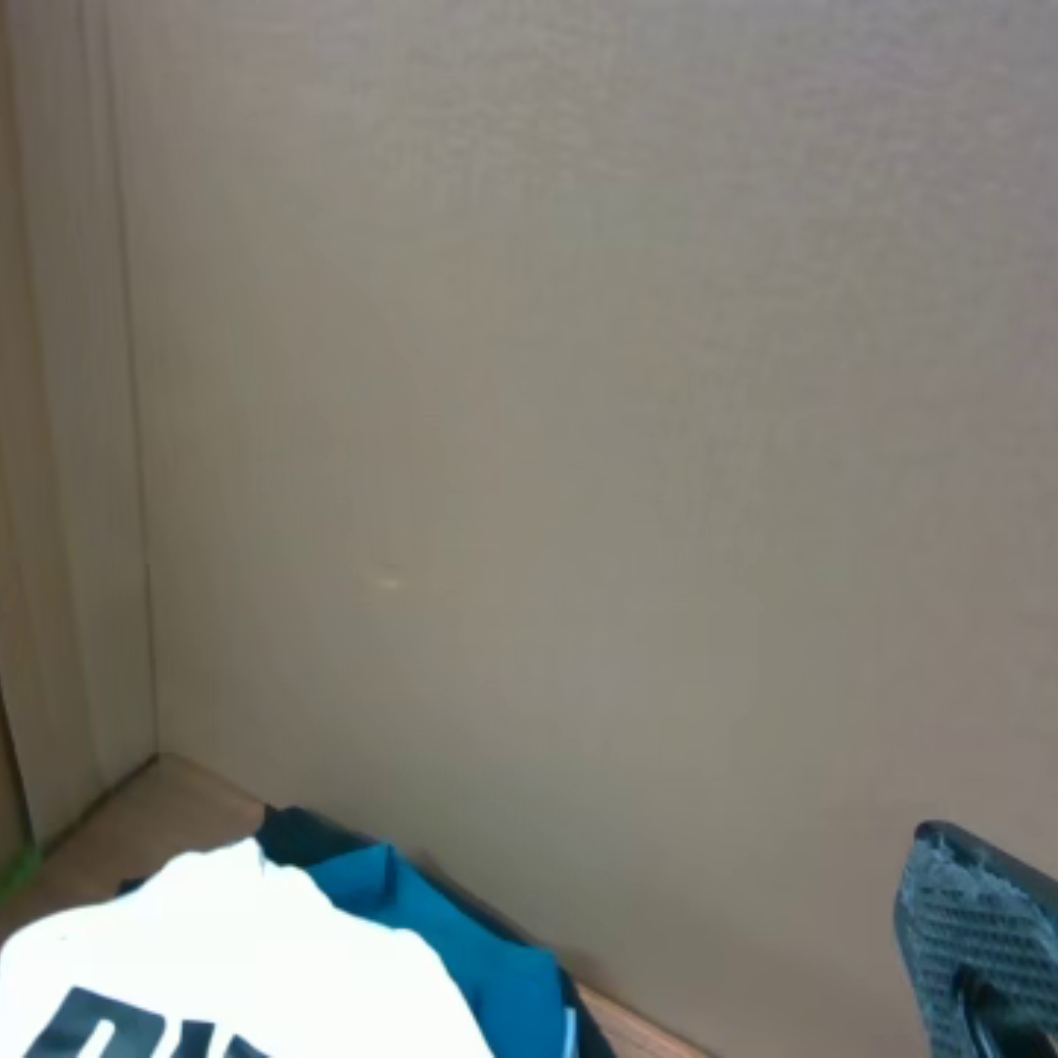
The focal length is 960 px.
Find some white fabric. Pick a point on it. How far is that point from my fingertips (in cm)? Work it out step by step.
Where the fingertips would meet: pixel (436, 868), depth ≈ 9.5 cm
White fabric: pixel (224, 950), depth ≈ 44.5 cm
Forward = object depth - fingertip depth = 44.5 - 9.5 = 35.0 cm
Right of the fingertips ≈ -10.3 cm
Down from the fingertips ≈ 16.3 cm
Total distance = √(forward² + right² + down²) = √(35.0² + (-10.3)² + 16.3²) = 40.0 cm
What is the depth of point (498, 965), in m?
0.497
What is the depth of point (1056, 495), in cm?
31.7
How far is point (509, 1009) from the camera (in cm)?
47.7
